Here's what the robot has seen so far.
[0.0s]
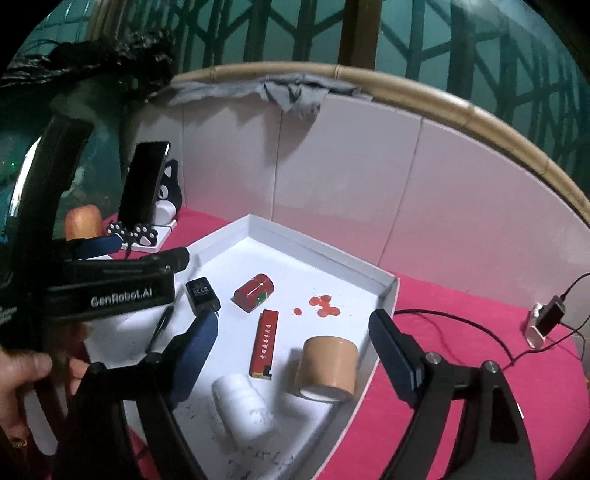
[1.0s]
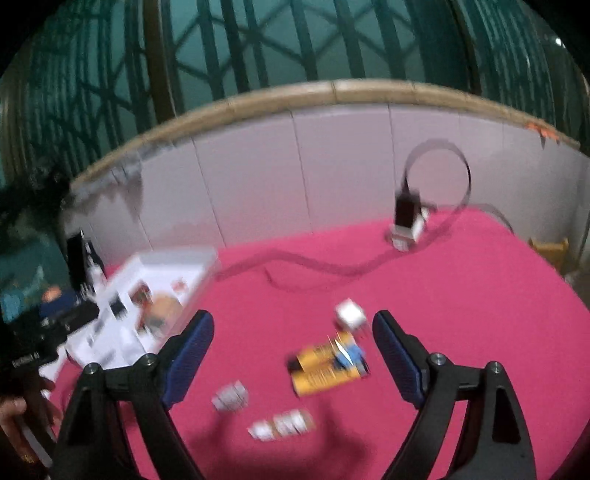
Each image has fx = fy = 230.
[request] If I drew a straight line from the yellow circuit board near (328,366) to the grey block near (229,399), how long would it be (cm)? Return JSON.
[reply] {"answer_cm": 11.2}
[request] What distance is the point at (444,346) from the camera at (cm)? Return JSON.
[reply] {"answer_cm": 20.6}
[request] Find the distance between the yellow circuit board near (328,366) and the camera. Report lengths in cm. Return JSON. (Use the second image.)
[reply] {"answer_cm": 21.8}
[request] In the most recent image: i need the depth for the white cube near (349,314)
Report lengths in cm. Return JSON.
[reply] {"answer_cm": 25.7}
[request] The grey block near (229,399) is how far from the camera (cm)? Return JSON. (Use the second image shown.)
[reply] {"answer_cm": 19.5}
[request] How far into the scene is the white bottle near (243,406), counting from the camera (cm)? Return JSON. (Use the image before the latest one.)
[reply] {"answer_cm": 13.4}
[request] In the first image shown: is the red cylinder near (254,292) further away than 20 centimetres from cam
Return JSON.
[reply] {"answer": true}
